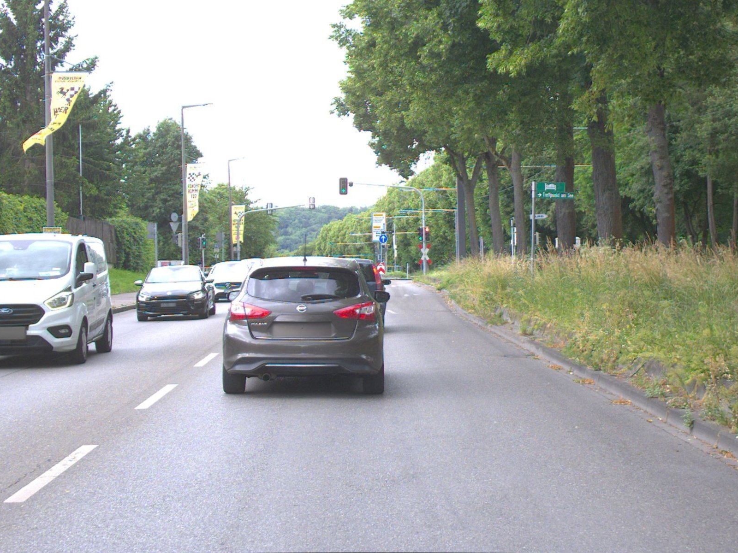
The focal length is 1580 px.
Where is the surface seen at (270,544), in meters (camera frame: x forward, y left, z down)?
(8.38, 0.52, 1.41)

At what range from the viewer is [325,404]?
16.4m

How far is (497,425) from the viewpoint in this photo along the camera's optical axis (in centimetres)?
1448

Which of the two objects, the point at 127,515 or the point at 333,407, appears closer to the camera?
the point at 127,515

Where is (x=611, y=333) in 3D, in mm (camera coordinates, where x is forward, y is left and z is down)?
(21602, -3319, 778)

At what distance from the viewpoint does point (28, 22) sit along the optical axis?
247ft

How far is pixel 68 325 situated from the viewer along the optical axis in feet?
76.3

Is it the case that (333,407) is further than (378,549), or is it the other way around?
(333,407)

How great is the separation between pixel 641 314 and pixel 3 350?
9.39 m

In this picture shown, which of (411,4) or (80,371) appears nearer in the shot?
(80,371)

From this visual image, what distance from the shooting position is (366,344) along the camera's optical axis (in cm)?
1654

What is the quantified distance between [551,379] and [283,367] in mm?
4602

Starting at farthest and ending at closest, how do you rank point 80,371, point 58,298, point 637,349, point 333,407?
point 58,298 > point 80,371 > point 637,349 > point 333,407

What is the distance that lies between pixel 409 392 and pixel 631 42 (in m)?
7.30

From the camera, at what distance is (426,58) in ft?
115

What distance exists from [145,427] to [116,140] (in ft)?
216

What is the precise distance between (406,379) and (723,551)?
11.6 meters

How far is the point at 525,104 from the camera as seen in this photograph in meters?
39.9

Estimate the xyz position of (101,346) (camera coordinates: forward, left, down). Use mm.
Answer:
(23881, 4036, 1049)

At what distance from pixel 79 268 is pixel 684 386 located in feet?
38.6

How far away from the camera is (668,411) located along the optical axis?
15.3 m

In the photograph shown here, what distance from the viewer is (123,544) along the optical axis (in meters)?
8.47

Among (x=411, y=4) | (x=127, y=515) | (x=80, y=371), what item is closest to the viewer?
(x=127, y=515)
